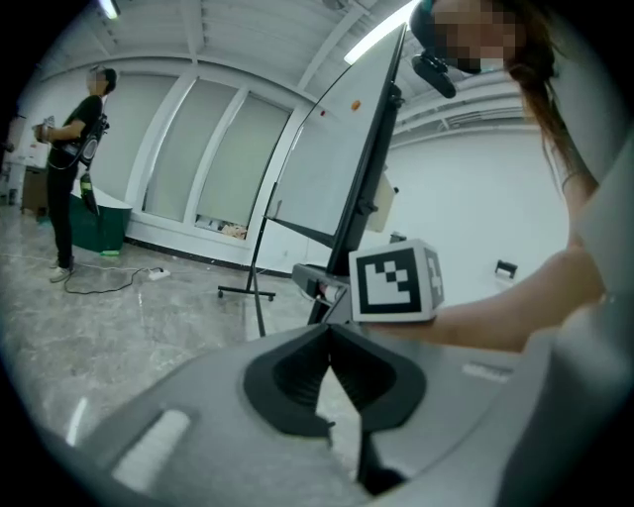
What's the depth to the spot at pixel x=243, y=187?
Roughly 172 cm
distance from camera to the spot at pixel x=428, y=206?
Roughly 137 cm
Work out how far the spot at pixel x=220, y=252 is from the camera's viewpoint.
Roughly 168 cm
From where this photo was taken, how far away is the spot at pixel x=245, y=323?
Roughly 97 cm
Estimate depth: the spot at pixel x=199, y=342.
Roughly 64 cm
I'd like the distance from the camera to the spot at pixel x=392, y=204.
Roughly 178 cm
